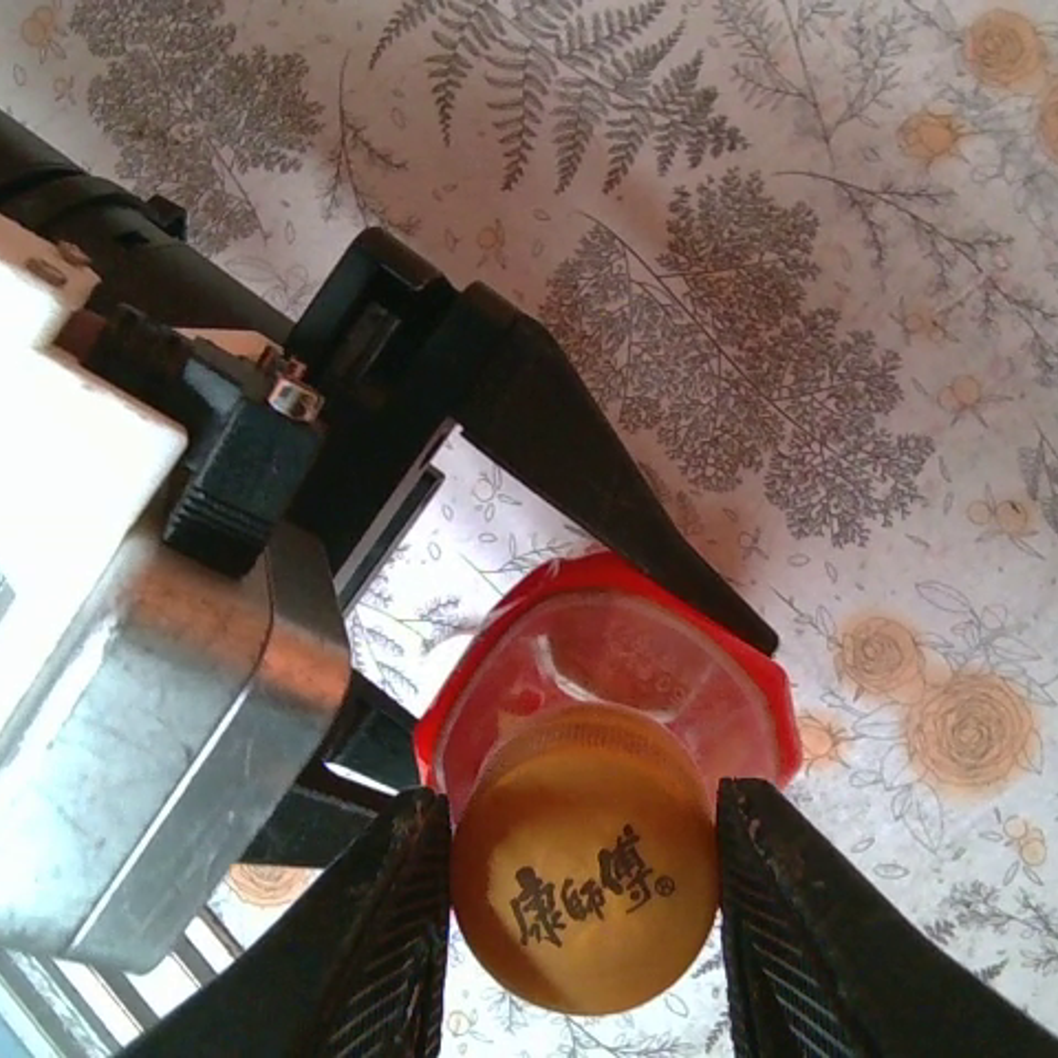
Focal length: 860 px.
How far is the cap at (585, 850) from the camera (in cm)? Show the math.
True span: about 3.3 cm
Edges: (585, 706), (585, 1015)
Apparent span = 1015 - 706 = 309 px
Distance = focal length * true span / apparent span = 860 * 3.3 / 309 = 9.2 cm
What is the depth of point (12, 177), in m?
0.142
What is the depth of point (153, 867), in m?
0.080
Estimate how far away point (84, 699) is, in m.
0.073
